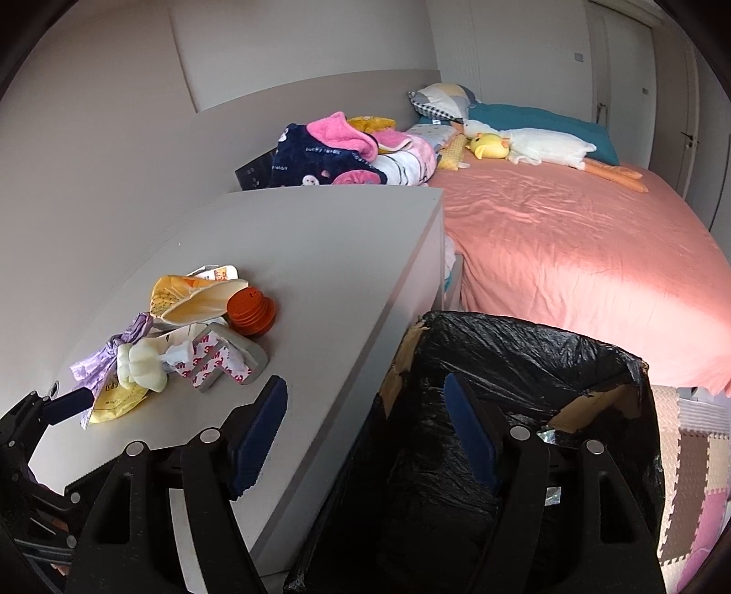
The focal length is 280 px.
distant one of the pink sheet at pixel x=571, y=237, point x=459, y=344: The pink sheet at pixel x=571, y=237
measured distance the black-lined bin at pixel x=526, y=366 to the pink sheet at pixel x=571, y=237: 26 inches
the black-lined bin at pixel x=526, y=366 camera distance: 12 inches
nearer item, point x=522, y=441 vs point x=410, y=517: Point x=522, y=441
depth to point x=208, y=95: 16 inches
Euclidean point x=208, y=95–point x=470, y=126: 54 inches
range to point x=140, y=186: 15 inches
